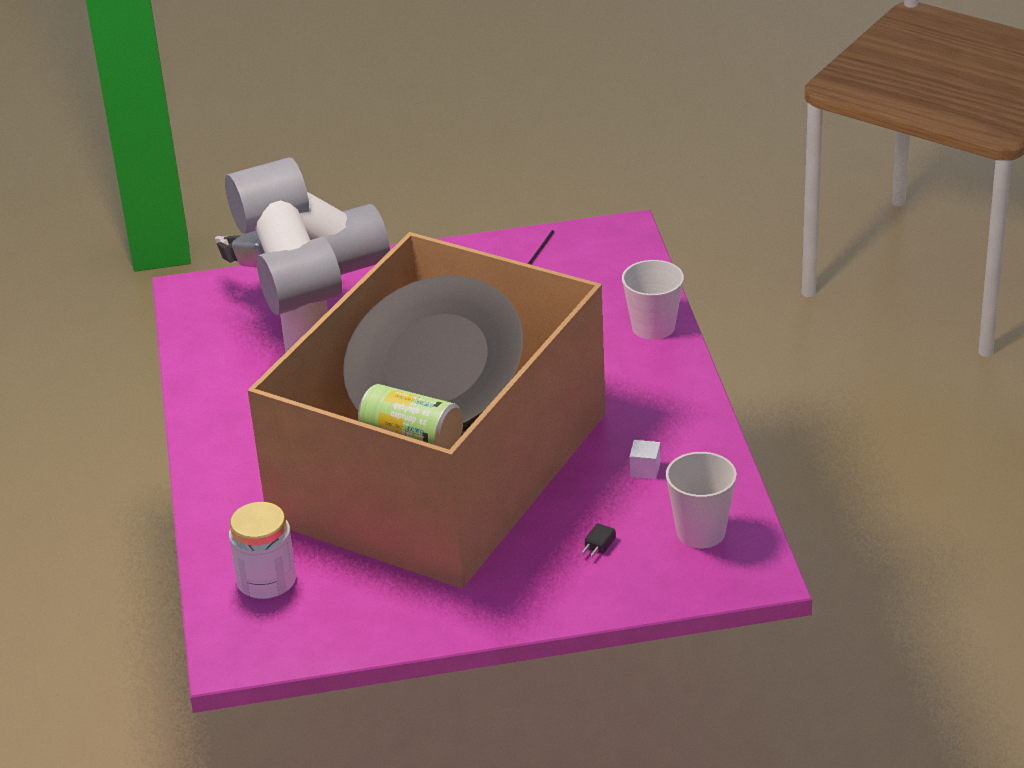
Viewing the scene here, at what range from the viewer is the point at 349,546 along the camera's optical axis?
302.9 centimetres

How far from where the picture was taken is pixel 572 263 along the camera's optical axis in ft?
11.601

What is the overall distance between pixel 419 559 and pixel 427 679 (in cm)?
83.4

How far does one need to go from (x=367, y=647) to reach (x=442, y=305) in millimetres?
492

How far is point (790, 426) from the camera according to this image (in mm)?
4244

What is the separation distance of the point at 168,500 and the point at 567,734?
3.056ft

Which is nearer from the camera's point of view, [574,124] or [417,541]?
[417,541]

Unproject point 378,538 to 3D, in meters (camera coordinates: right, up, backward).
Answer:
(-0.172, -0.199, -2.990)

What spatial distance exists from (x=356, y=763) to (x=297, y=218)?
0.921m

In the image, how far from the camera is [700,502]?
2940 mm

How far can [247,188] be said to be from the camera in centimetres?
319.2

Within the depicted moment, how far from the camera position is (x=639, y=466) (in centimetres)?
311.0

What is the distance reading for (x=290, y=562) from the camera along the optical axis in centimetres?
295.5

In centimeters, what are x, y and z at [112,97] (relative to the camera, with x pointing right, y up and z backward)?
(-77.4, 55.5, -450.4)

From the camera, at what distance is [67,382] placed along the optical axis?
14.631 ft

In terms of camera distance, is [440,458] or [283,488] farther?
[283,488]

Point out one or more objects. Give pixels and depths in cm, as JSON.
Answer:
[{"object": "plate", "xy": [437, 343], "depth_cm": 307.9}, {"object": "jar", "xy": [262, 550], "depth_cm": 291.0}]

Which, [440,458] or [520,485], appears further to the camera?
[520,485]
